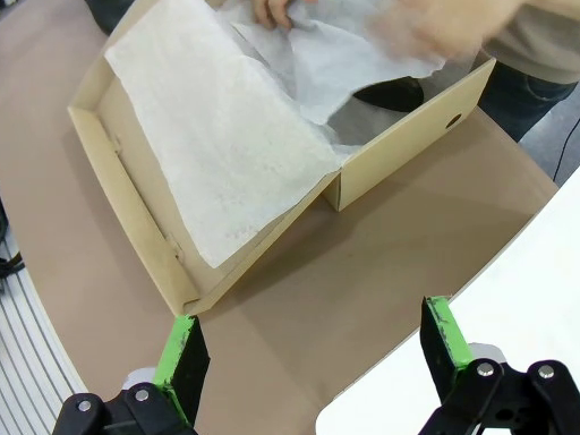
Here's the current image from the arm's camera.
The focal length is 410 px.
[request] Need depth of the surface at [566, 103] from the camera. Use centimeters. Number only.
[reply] 145.5
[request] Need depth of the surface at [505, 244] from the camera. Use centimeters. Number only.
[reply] 42.0
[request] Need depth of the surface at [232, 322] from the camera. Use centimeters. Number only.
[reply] 42.1
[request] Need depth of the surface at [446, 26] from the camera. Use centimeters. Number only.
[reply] 29.7
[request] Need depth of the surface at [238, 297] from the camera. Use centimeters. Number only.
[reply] 42.9
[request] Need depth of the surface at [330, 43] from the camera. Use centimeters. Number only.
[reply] 41.5
